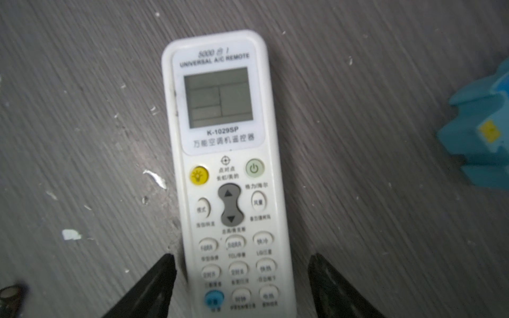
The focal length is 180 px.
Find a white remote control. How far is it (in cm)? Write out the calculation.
Position in the image: (216, 72)
Endpoints: (176, 184), (281, 172)
Size in pixels = sqrt((281 - 176)^2 + (184 - 172)^2) = 106 px
True size ≈ 4.8 cm
Distance from the camera = focal length * true size / size in pixels = 180 * 4.8 / 106 = 8.2 cm
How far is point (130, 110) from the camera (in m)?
0.104
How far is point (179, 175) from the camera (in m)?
0.082
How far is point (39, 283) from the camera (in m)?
0.107
